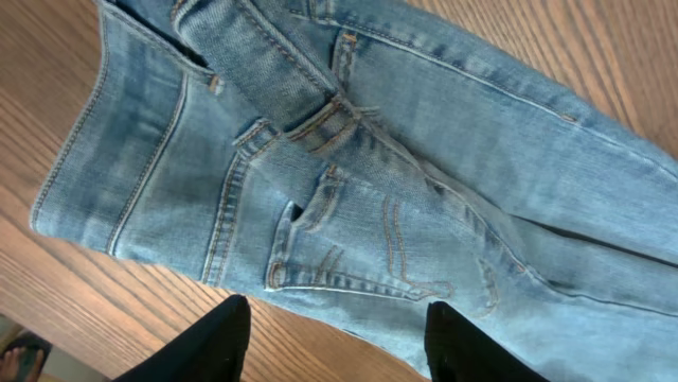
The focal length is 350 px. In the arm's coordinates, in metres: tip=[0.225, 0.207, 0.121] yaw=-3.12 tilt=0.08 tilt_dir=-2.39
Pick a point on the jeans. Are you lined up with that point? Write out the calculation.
Jeans: pixel (321, 155)
Spot straight below the gripper: (327, 179)
Gap right in the picture ≈ -0.003 m
Gap up in the picture ≈ 0.013 m
Picture right, in the arm's axes = (cos(yaw), sin(yaw)) = (cos(-3.12), sin(-3.12)) = (-1.000, -0.022)
Picture up, in the arm's axes = (-sin(yaw), cos(yaw)) = (0.022, -1.000)
Move = gap right · picture right + gap up · picture up = -0.003 · (-1.000, -0.022) + 0.013 · (0.022, -1.000) = (0.003, -0.013) m
New position = tip + move = (0.225, 0.207) + (0.003, -0.013) = (0.228, 0.194) m
Distance to move = √(0.003² + (-0.013)²) = 0.013 m
Lined up (within 0.02 m)? 0.013 < 0.02, so yes
